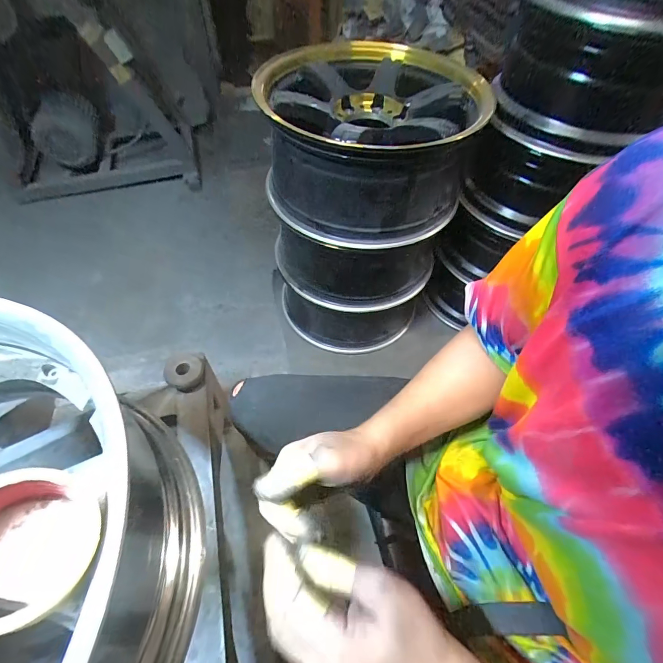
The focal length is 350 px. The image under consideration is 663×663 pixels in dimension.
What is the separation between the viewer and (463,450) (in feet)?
1.402

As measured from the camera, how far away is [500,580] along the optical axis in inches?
13.69

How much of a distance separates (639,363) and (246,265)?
3.962 ft

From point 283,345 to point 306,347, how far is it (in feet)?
0.234

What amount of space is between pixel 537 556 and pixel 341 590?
21.0cm

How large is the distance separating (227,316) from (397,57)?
837 mm

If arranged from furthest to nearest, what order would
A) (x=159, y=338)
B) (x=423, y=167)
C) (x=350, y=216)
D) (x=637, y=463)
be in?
(x=159, y=338)
(x=350, y=216)
(x=423, y=167)
(x=637, y=463)

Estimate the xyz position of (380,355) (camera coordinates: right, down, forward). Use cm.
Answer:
(15.4, 7.7, 109.7)

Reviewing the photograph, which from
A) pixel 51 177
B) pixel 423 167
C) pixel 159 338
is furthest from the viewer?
pixel 51 177

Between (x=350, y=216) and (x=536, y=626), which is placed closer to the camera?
(x=536, y=626)

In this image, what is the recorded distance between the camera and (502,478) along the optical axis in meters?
0.353

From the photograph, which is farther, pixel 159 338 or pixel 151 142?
pixel 151 142

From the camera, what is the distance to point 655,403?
0.668ft

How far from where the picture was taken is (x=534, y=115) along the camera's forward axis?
2.283ft

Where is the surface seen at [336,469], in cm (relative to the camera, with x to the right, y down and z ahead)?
(0.4, 11.2, 28.0)

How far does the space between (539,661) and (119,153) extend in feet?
6.226

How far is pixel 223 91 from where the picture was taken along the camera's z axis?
176.1 cm

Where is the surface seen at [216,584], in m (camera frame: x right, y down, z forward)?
(-0.183, 0.402, 0.551)

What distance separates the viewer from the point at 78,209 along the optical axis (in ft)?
4.557

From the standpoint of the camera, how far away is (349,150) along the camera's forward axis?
58.2cm

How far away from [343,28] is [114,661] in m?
1.362

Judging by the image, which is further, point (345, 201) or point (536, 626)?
point (345, 201)

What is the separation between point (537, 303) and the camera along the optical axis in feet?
0.999
